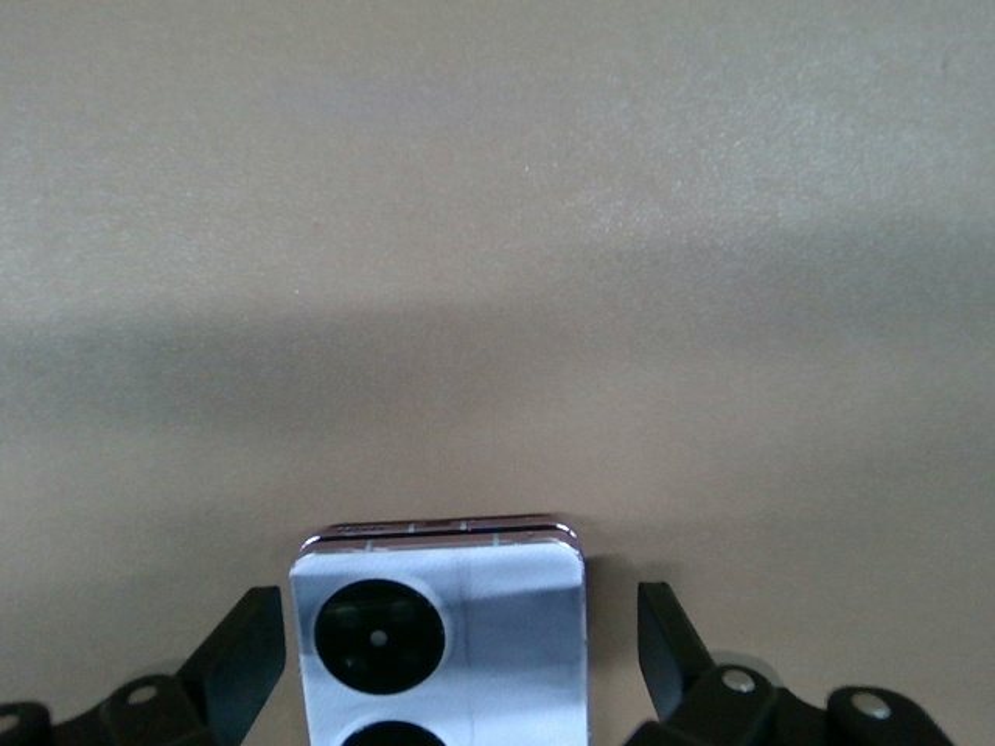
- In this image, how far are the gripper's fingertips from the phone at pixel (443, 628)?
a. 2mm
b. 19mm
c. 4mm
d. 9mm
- b
